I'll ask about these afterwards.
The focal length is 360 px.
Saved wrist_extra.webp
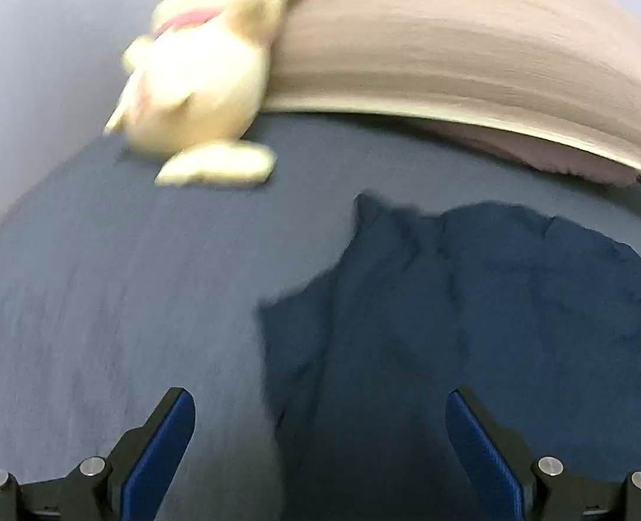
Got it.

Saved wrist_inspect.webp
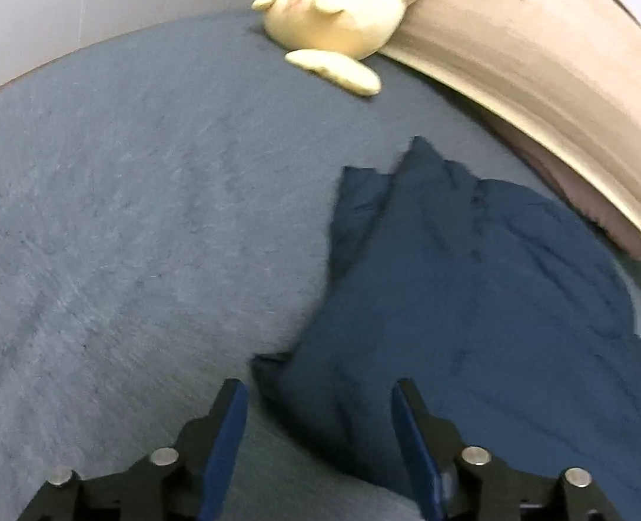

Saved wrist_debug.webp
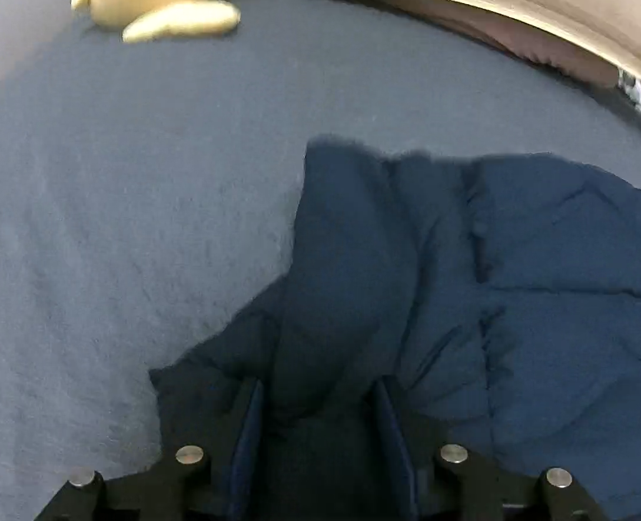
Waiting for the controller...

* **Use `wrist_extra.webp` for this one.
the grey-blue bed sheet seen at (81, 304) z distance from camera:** 21.7 centimetres.
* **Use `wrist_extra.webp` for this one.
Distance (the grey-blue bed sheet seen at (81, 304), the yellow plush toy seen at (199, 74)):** 24.7 centimetres.
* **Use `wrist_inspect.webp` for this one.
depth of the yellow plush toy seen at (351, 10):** 31.1 centimetres.
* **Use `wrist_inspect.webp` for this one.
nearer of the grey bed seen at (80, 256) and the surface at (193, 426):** The surface at (193, 426).
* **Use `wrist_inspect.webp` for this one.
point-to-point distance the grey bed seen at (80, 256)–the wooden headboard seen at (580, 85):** 60.6 centimetres.
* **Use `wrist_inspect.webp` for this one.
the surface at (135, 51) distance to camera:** 27.2 centimetres.
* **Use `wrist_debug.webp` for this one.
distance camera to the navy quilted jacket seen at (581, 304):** 13.0 centimetres.
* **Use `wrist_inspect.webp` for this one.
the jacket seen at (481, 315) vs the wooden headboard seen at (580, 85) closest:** The jacket.
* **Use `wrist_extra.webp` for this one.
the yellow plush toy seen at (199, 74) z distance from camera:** 31.7 centimetres.
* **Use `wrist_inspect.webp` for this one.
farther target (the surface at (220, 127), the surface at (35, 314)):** The surface at (220, 127).
